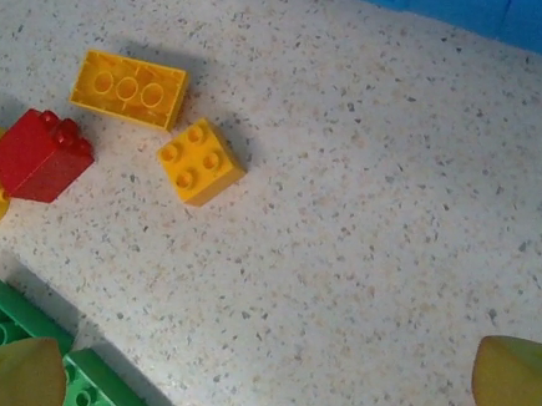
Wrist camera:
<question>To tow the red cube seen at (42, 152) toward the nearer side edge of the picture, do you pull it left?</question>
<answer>Yes</answer>
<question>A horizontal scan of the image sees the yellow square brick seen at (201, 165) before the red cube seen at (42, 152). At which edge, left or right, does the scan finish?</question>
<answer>Left</answer>
